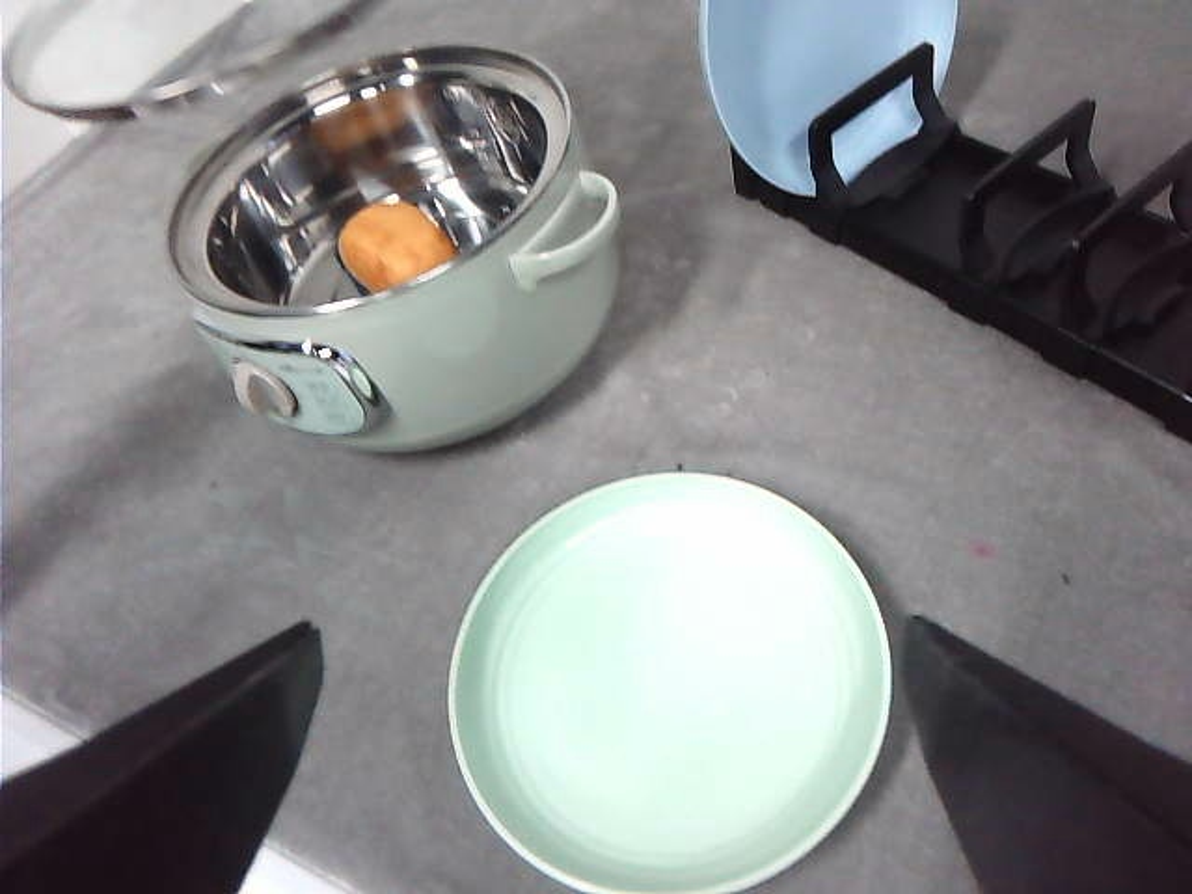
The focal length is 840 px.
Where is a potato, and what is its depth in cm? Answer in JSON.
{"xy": [395, 244], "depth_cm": 48.8}
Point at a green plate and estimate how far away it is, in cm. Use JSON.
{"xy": [671, 680], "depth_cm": 39.5}
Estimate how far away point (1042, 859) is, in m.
0.090
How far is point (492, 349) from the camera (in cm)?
44.4
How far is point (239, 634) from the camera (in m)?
0.469
